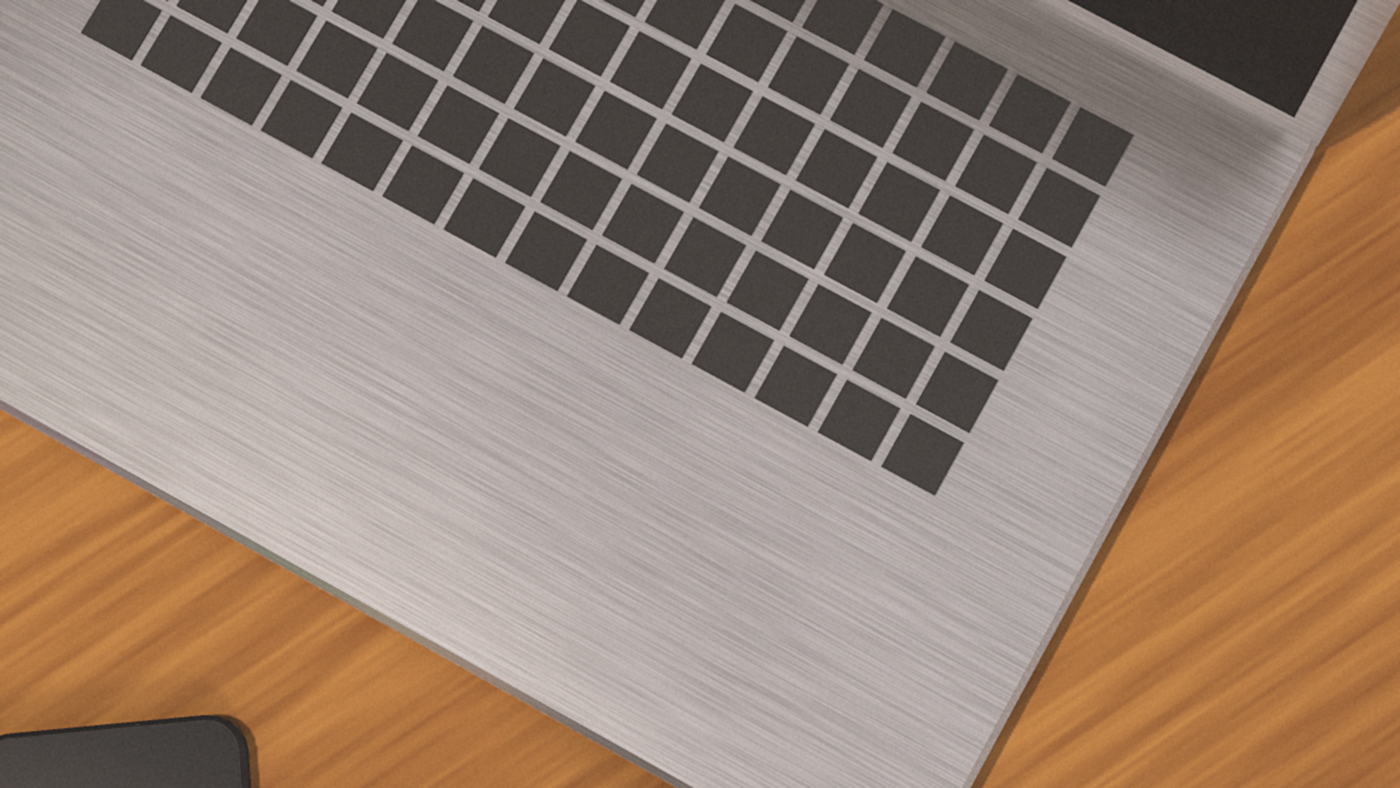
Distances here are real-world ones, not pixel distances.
Q: What's the as-the-crow-flies distance from the spot at pixel (1008, 735) to the spot at pixel (776, 625)?
A: Around 68 millimetres.
Q: Along the viewing direction, how far away is the spot at pixel (776, 625)?
A: I'd say 847 millimetres.
Q: Find the real distance, not the image one, between the spot at pixel (1099, 103) and the spot at pixel (424, 549).
A: Roughly 215 millimetres in a straight line.
Q: Under 600 millimetres from the camera, the spot at pixel (1008, 735)? Return a boolean.
A: False
